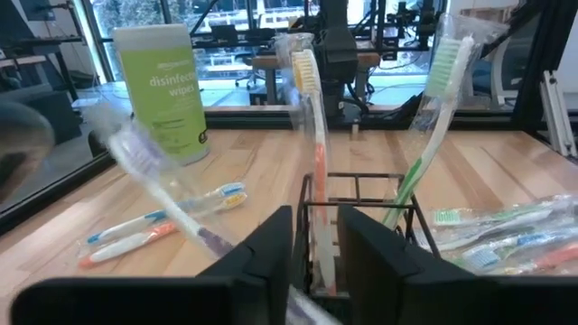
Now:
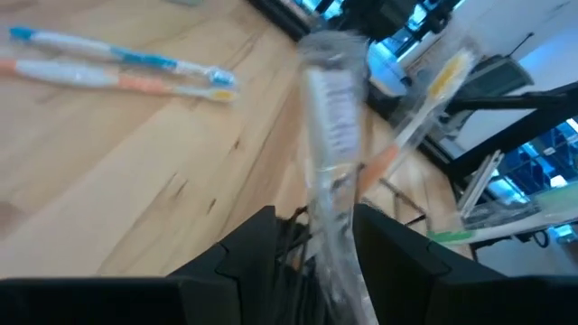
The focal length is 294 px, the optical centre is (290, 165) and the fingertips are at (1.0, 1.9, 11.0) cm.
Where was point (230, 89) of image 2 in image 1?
[238, 193]
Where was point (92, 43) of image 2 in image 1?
[132, 220]
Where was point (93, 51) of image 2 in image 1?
[134, 224]
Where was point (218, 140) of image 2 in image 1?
[239, 232]
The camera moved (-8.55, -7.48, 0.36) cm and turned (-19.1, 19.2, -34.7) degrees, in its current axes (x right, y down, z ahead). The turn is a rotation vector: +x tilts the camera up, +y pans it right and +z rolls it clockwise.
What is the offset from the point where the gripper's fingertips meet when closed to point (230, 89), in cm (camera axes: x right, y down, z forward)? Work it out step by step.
Same point in image 1: (238, 193)
Lens distortion: small
Without the rotation = (238, 193) rotated by (19.1, -19.2, 34.7) degrees = (150, 21)
Parallax in x = 150 - 230 = -80 px
Pixels from centre = 150 - 290 = -140 px
Depth = (focal length · move right - pixels from centre · move ahead) / parallax = (294 · (-8.55) - (-140) · 0.36) / (-80) = (-2513.7 - (-50.4)) / (-80) = -2463.3 / (-80) = 30.8 cm
Right of the camera = (x - centre x) · depth / focal length = (230 - 290) · 30.8 / 294 = -6.3 cm
Down from the camera = (y - centre y) · depth / focal length = (89 - 165) · 30.8 / 294 = -8.0 cm
From the fingertips = (right, down, depth) - fingertips = (-6.3, -8.0, 30.8) - (1.0, 1.9, 11.0) = (-7.3, -9.9, 19.8) cm
Between the fingers? no
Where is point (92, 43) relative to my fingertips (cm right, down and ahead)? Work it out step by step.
Same point in image 1: (132, 220)
Lens distortion: small
Without the rotation = (132, 220) rotated by (19.1, -19.2, 34.7) degrees = (-11, -48)
Parallax in x = -11 - 92 = -103 px
Pixels from centre = -11 - 290 = -301 px
Depth = (focal length · move right - pixels from centre · move ahead) / parallax = (294 · (-8.55) - (-301) · 0.36) / (-103) = (-2513.7 - (-108.36)) / (-103) = -2405.34 / (-103) = 23.4 cm
Right of the camera ≈ -16.1 cm
Down from the camera ≈ -9.8 cm
From the fingertips = (right, down, depth) - fingertips = (-16.1, -9.8, 23.4) - (1.0, 1.9, 11.0) = (-17.1, -11.7, 12.4) cm
Between the fingers? no
